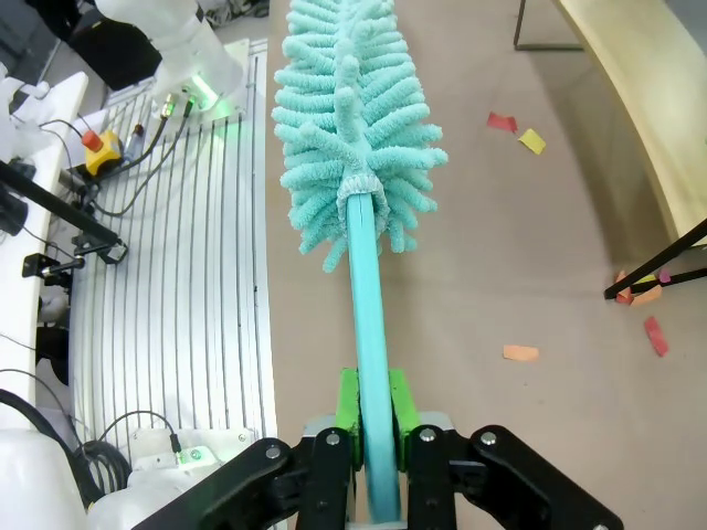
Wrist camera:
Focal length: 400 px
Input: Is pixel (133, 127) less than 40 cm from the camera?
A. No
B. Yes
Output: A.
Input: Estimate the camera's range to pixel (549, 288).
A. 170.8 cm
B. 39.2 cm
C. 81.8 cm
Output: B.
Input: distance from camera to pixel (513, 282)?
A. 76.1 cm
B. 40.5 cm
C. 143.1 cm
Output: B.
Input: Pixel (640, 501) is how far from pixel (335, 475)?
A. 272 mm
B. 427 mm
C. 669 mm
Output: B.
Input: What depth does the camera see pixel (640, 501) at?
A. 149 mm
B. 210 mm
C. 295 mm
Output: C.
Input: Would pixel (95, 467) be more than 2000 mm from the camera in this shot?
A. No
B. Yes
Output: A.
